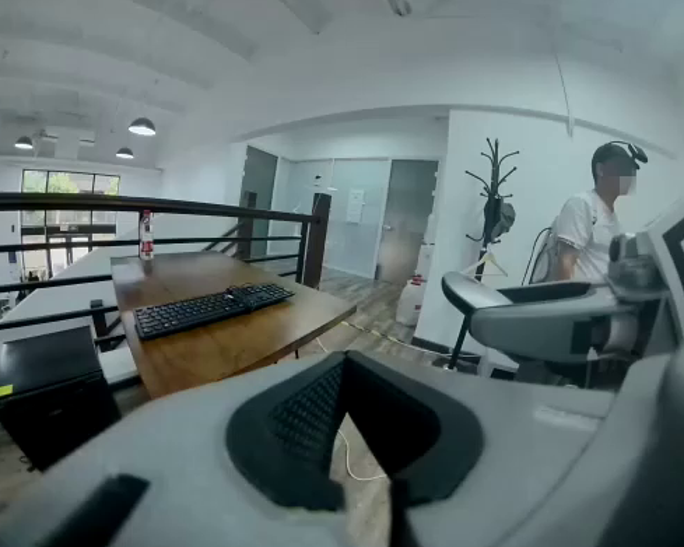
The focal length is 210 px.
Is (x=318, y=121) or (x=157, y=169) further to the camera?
(x=157, y=169)

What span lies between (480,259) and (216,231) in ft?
9.992

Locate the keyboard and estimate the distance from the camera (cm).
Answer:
[211,308], 47.1 cm

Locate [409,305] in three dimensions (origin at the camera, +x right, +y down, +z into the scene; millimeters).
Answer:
(717, 352, 2211)

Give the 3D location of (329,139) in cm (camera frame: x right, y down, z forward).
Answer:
(-26.7, -287.3, 398.0)

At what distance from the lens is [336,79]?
5.779ft

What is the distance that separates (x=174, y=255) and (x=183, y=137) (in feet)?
16.601

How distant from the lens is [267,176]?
4.271m

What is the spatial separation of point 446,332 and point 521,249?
0.906 metres

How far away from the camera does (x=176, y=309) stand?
42.1cm

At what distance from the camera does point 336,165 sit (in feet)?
13.439

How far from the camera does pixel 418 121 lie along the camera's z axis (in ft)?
10.210

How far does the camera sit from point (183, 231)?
219.9 cm

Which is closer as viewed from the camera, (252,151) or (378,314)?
(378,314)

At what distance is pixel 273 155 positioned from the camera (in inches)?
165.76

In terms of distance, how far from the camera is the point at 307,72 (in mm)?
1925

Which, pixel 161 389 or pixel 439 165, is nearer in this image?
pixel 161 389

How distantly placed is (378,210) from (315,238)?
2.041 meters
